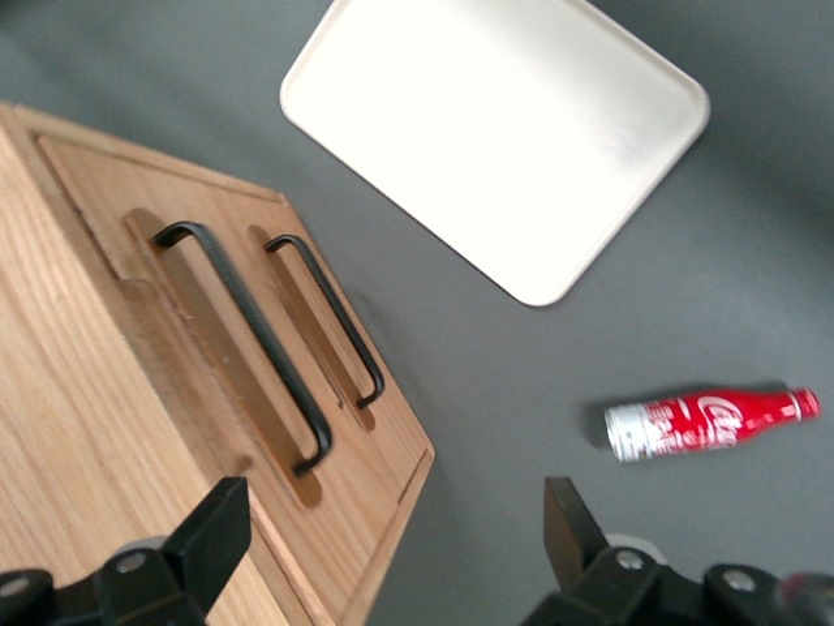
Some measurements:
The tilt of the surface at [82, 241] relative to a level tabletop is 89°.
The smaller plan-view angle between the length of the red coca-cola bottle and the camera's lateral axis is 12°.
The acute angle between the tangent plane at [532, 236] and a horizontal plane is 0°.
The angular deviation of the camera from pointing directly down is 12°.
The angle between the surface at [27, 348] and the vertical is 88°.
